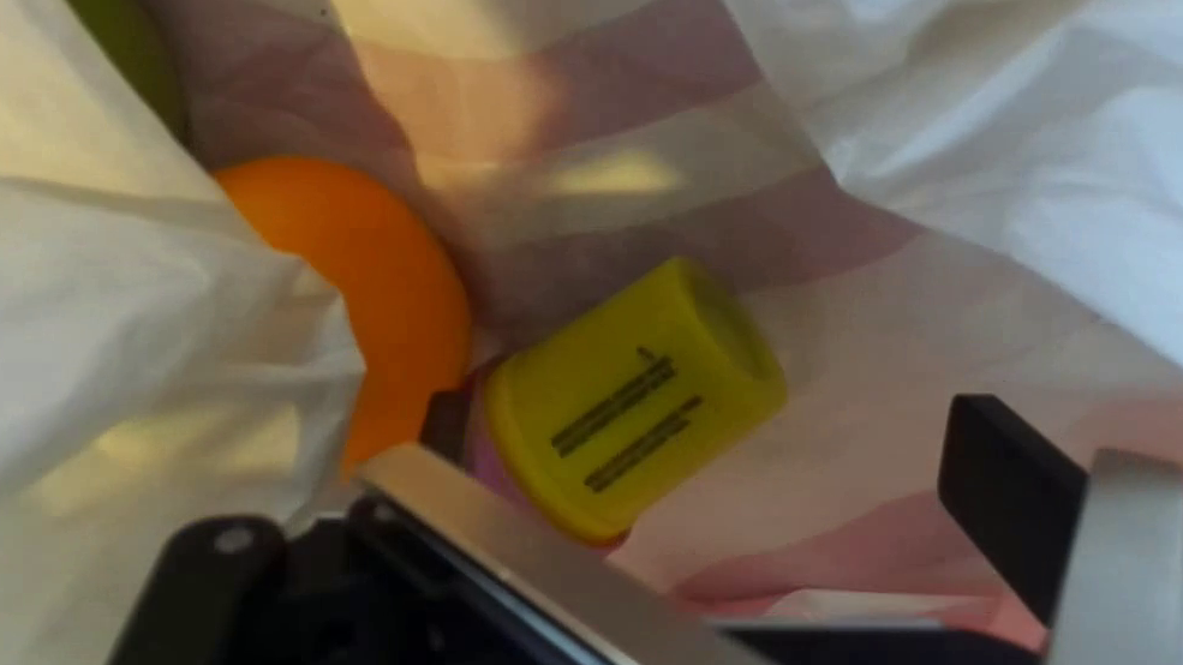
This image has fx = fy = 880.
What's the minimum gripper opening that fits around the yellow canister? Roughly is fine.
4 cm

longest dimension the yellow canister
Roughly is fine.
6 cm

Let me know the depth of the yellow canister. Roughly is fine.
17 cm

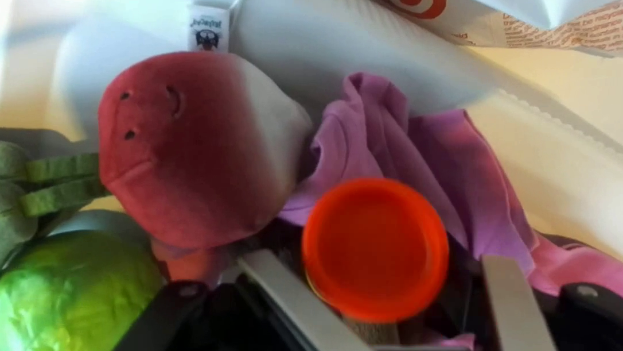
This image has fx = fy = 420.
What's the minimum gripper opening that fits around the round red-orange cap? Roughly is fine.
4 cm

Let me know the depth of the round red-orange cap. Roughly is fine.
13 cm

